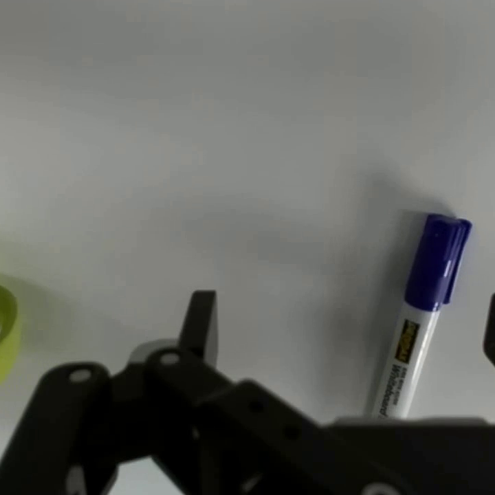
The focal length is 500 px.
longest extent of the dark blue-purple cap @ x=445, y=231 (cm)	3.9
